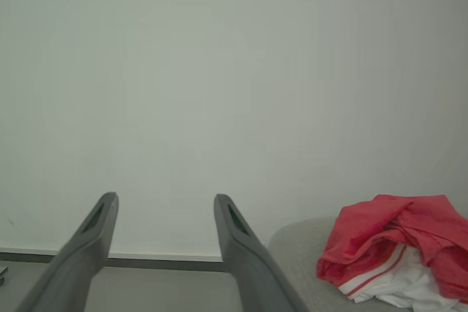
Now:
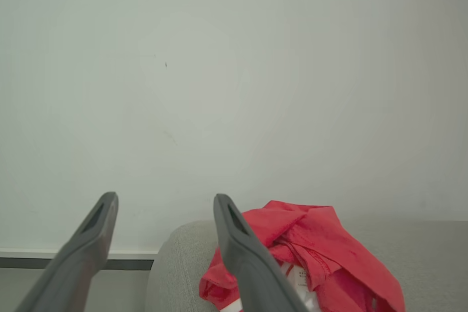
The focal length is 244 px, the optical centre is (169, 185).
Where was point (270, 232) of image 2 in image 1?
[381, 218]
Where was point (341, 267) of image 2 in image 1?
[455, 245]
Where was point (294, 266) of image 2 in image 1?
[407, 247]
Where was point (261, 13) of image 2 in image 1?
[344, 16]
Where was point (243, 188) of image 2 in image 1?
[347, 187]
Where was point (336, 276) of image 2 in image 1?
[450, 253]
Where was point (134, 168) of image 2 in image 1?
[232, 178]
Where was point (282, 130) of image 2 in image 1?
[385, 122]
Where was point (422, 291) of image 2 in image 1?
out of view
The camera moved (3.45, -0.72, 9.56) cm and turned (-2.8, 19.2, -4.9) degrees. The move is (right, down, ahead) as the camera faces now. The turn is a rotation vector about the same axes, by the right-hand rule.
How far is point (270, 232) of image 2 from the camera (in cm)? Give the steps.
Same point in image 1: (381, 218)
Lens distortion: too large to triangulate
Estimated depth ≈ 23.7 cm
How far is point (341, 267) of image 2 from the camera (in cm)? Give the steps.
Same point in image 1: (455, 245)
Lens distortion: too large to triangulate
Estimated depth ≈ 21.5 cm
